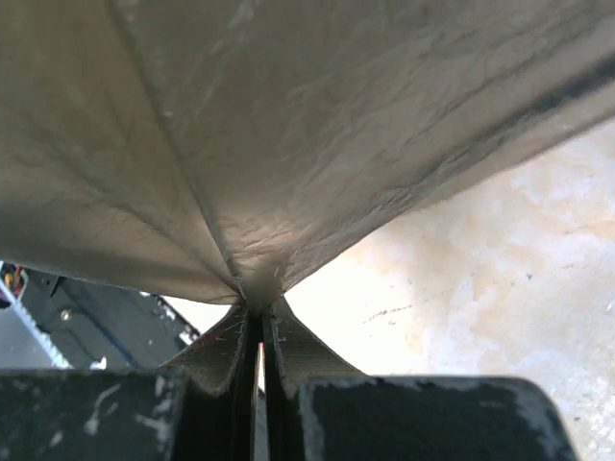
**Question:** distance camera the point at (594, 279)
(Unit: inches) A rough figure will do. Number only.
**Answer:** 9

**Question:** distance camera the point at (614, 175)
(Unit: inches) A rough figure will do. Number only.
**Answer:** 9

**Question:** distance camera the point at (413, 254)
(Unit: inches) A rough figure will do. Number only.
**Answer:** 10

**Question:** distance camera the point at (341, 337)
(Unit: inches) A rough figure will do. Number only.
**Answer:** 11

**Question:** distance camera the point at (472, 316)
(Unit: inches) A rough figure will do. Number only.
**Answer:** 9

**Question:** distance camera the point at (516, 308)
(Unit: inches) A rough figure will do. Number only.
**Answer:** 9

